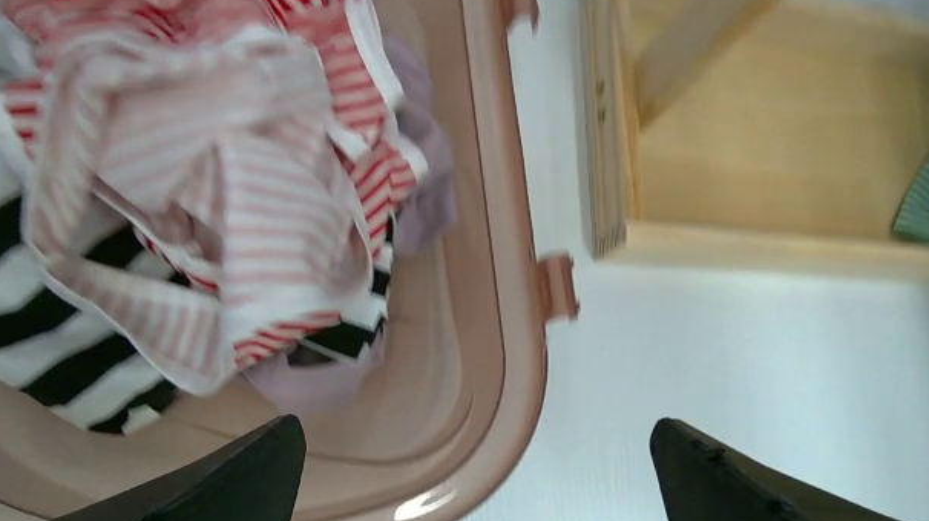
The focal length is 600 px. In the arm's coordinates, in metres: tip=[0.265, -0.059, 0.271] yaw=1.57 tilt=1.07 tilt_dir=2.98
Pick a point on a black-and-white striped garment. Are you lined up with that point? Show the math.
Black-and-white striped garment: at (63, 356)
Where the gripper would land if lowered vertically: (373, 445)
Offset right in the picture ~ -0.157 m
Offset up in the picture ~ 0.039 m
Picture right, in the arm's axes = (cos(yaw), sin(yaw)) = (cos(1.57), sin(1.57)) = (0.001, 1.000)
Picture up, in the arm's axes = (-sin(yaw), cos(yaw)) = (-1.000, 0.001)
Move = offset right * picture right + offset up * picture up = -0.157 * (0.001, 1.000) + 0.039 * (-1.000, 0.001) = (-0.039, -0.157) m
Goal = tip + move = (0.265, -0.059) + (-0.039, -0.157) = (0.226, -0.216) m
Distance to move = sqrt((-0.039)**2 + (-0.157)**2) = 0.162 m
Lined up (within 0.02 m)? 0.162 >= 0.02, so no
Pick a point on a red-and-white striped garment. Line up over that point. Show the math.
Red-and-white striped garment: at (175, 106)
Where the gripper would land if lowered vertically: (373, 445)
Offset right in the picture ~ -0.104 m
Offset up in the picture ~ 0.137 m
Picture right, in the arm's axes = (cos(yaw), sin(yaw)) = (cos(1.57), sin(1.57)) = (0.001, 1.000)
Picture up, in the arm's axes = (-sin(yaw), cos(yaw)) = (-1.000, 0.001)
Move = offset right * picture right + offset up * picture up = -0.104 * (0.001, 1.000) + 0.137 * (-1.000, 0.001) = (-0.137, -0.104) m
Goal = tip + move = (0.265, -0.059) + (-0.137, -0.104) = (0.128, -0.163) m
Distance to move = sqrt((-0.137)**2 + (-0.104)**2) = 0.172 m
Lined up to begin with (within 0.02 m)? 0.172 >= 0.02, so no
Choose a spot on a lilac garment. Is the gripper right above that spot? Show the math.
Lilac garment: at (428, 213)
Where the gripper would land if lowered vertically: (373, 445)
Offset right in the picture ~ 0.027 m
Offset up in the picture ~ 0.150 m
Picture right, in the arm's axes = (cos(yaw), sin(yaw)) = (cos(1.57), sin(1.57)) = (0.001, 1.000)
Picture up, in the arm's axes = (-sin(yaw), cos(yaw)) = (-1.000, 0.001)
Move = offset right * picture right + offset up * picture up = 0.027 * (0.001, 1.000) + 0.150 * (-1.000, 0.001) = (-0.150, 0.027) m
Goal = tip + move = (0.265, -0.059) + (-0.150, 0.027) = (0.115, -0.032) m
Distance to move = sqrt((-0.150)**2 + 0.027**2) = 0.152 m
Lined up (within 0.02 m)? 0.152 >= 0.02, so no
